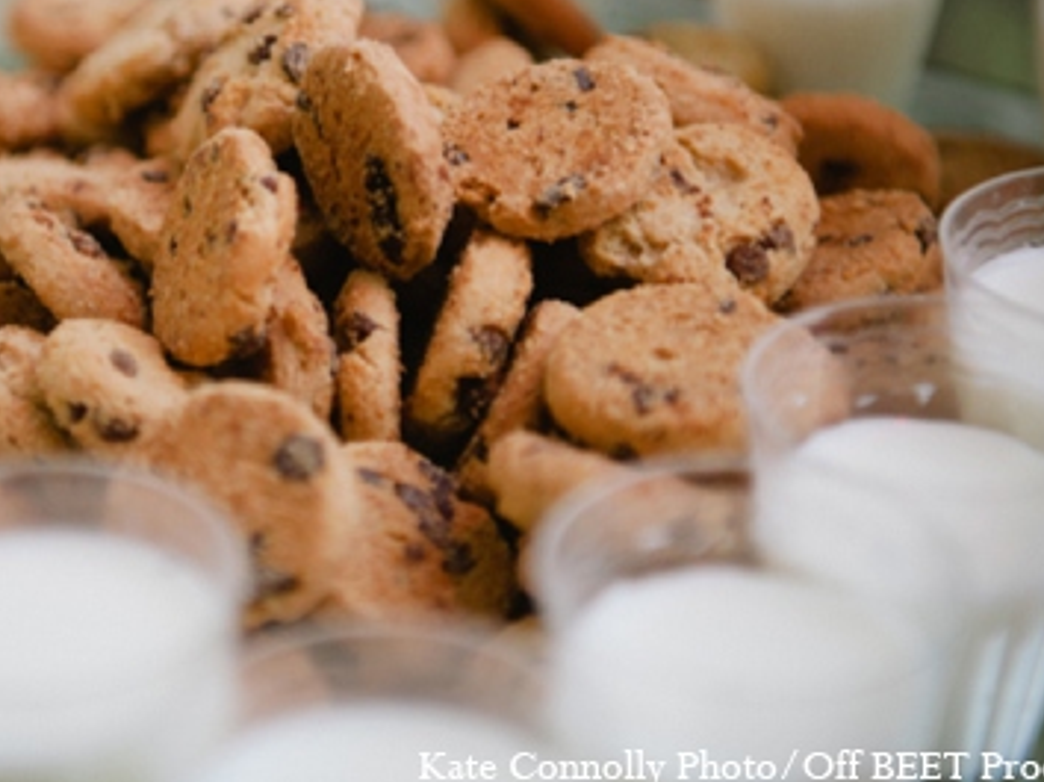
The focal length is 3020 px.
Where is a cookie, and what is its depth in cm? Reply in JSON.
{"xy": [266, 488], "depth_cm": 50.3}
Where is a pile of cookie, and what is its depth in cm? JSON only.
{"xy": [331, 255], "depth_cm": 59.5}
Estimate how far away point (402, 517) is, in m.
0.54
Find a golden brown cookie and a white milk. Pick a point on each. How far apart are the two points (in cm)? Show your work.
Golden brown cookie: at (373, 157), depth ≈ 57.1 cm
White milk: at (989, 556), depth ≈ 49.9 cm
Difference in the image plane ≈ 12.1 cm
Depth difference = 57.1 - 49.9 = 7.2 cm
Straight-line distance = √(difference in the image plane² + depth difference²) = √(12.1² + 7.2²) = 14.1 cm
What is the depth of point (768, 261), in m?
0.60
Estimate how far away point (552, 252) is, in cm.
60.7
